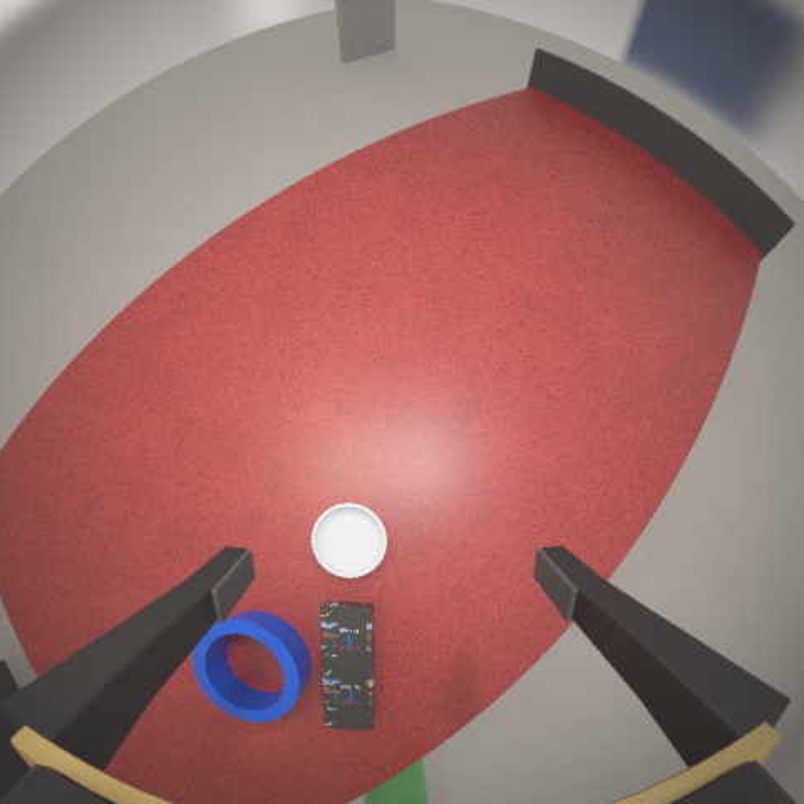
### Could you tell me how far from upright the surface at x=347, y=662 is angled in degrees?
90 deg

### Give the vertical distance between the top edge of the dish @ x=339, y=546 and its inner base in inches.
0.4 inches

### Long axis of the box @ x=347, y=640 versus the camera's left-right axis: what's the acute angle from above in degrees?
89 deg

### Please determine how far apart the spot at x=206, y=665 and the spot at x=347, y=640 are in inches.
5.3 inches

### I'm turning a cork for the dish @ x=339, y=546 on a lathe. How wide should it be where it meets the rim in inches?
2.5 inches

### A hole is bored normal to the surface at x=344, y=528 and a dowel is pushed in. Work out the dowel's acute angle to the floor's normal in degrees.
0 deg

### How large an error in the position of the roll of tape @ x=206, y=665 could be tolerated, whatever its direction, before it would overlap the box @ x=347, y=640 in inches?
0.6 inches

